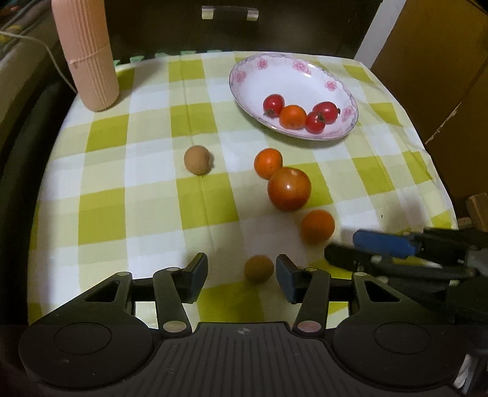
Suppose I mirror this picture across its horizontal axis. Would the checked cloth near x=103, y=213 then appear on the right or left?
Left

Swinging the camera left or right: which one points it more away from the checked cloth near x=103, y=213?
Right

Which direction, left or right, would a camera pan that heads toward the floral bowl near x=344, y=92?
Right

